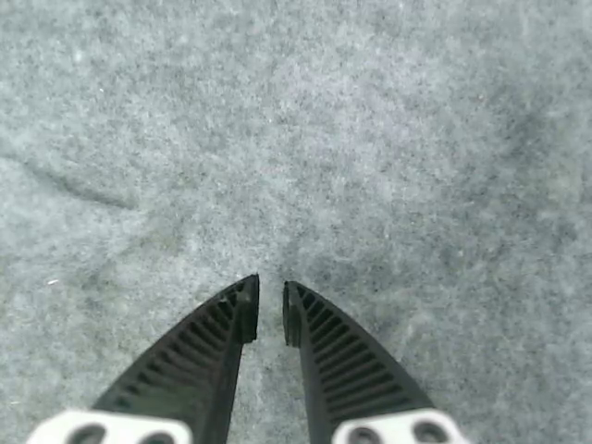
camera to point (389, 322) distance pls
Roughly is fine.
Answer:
About 0.14 m from the camera.
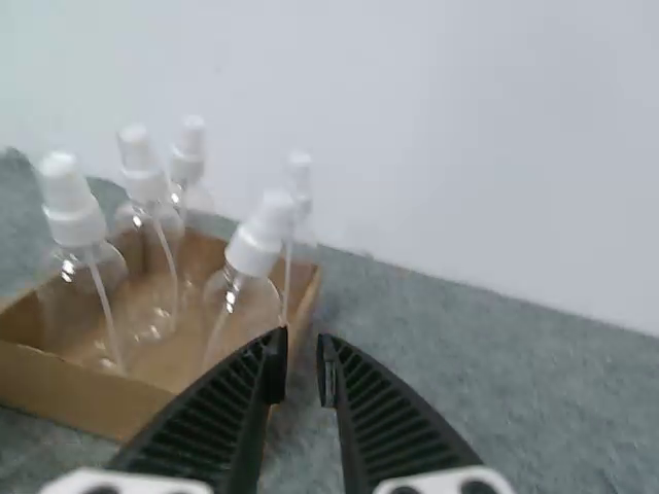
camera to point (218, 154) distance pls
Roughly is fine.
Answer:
About 0.53 m from the camera.
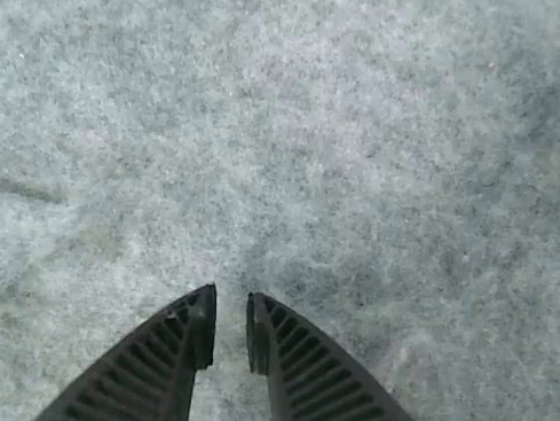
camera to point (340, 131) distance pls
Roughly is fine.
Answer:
About 0.15 m from the camera.
